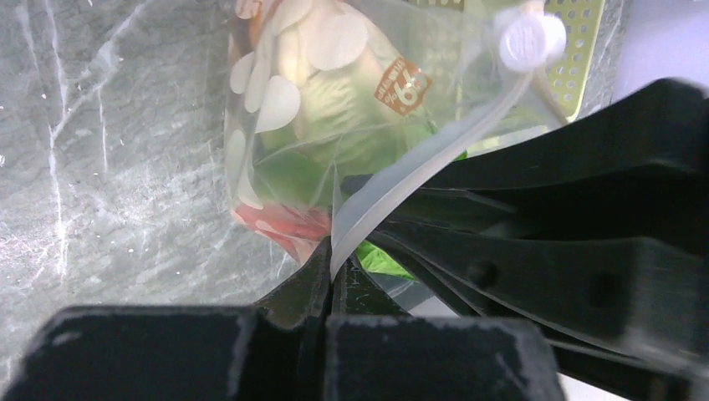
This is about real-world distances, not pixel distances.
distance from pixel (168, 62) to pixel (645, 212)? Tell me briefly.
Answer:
The distance is about 28.9 cm.
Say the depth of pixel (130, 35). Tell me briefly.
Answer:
Somewhere near 24.3 cm.
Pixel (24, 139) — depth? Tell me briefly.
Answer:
23.4 cm from the camera.
